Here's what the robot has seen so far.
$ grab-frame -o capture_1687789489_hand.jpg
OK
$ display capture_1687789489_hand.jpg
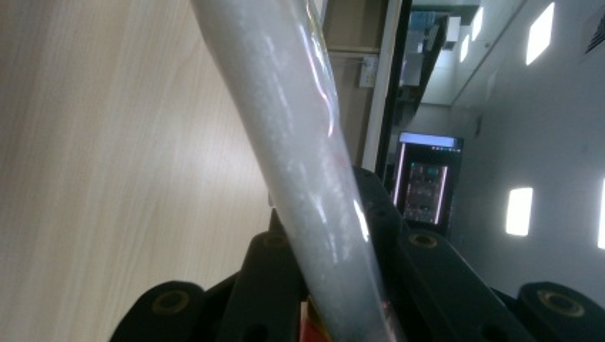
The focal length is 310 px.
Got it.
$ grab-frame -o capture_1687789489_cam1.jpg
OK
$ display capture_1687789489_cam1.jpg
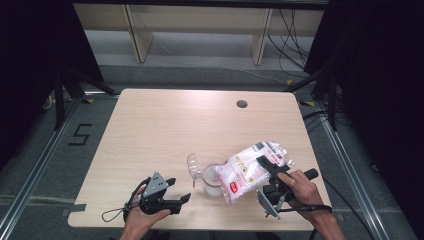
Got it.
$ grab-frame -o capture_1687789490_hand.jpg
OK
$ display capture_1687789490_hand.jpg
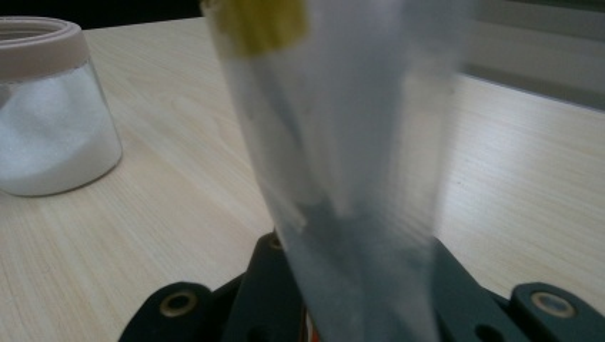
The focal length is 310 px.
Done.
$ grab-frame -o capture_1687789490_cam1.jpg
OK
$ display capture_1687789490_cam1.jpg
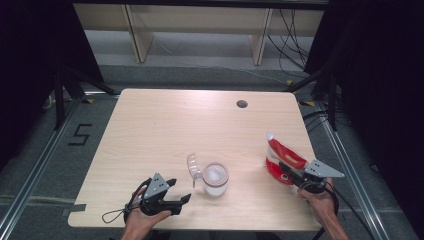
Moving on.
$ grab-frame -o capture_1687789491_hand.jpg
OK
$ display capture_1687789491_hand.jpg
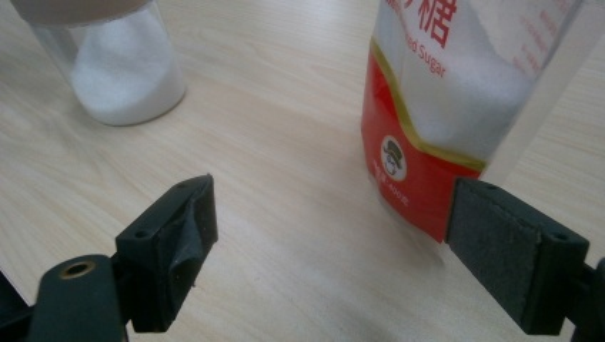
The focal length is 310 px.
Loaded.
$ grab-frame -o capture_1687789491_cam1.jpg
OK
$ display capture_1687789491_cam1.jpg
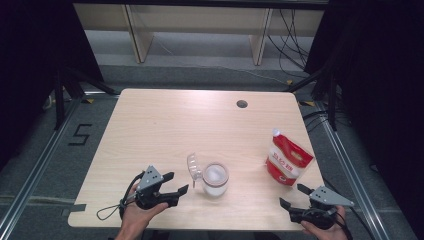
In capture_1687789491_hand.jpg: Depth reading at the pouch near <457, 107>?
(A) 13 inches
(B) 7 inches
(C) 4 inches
C

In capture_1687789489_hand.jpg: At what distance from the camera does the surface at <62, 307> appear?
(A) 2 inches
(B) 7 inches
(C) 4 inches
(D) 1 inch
B

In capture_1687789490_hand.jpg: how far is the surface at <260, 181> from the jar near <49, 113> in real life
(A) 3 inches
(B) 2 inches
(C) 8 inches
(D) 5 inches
D

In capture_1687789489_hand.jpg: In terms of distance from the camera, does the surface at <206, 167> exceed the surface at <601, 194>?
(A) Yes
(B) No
B

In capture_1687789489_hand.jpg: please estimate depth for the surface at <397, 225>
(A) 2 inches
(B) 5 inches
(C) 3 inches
C

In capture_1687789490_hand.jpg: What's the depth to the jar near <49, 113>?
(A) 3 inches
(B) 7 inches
B

